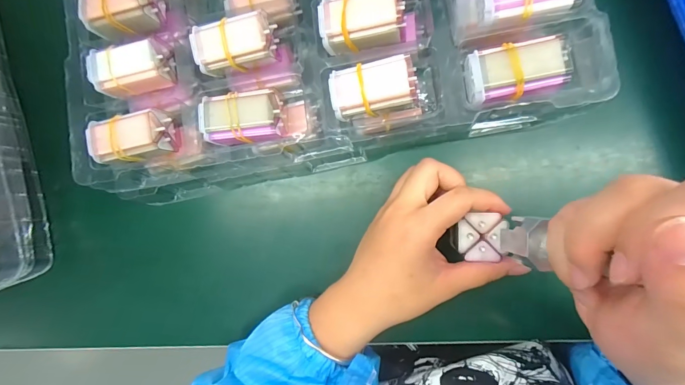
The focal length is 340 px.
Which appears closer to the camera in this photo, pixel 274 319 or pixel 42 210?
pixel 274 319

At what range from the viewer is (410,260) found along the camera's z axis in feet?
0.765

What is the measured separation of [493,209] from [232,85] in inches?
9.09

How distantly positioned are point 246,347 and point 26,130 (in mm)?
337

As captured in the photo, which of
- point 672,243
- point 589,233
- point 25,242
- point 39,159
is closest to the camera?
point 672,243

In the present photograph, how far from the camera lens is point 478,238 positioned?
0.771 ft

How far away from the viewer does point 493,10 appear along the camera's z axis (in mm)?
227

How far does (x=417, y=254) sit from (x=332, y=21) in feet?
0.572

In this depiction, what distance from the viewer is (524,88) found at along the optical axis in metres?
0.224

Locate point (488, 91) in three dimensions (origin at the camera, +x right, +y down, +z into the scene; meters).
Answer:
(0.097, -0.067, 0.226)

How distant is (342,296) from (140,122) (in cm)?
20.8

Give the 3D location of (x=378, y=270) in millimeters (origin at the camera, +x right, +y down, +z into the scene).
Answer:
(26, 56, 248)

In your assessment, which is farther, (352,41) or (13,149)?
(13,149)

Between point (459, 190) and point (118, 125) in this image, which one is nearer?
point (459, 190)

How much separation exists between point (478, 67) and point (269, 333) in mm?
244

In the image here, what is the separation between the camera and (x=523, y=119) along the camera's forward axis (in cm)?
25.3

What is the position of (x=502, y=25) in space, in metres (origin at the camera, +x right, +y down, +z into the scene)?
(0.111, -0.116, 0.236)

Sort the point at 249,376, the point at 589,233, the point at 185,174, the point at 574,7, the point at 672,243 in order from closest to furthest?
the point at 672,243
the point at 589,233
the point at 574,7
the point at 249,376
the point at 185,174

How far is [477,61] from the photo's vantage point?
0.739 ft

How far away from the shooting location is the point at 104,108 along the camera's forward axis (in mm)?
304

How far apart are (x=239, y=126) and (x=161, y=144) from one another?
0.071m

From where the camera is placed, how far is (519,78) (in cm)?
22.0

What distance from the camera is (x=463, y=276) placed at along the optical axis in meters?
0.241
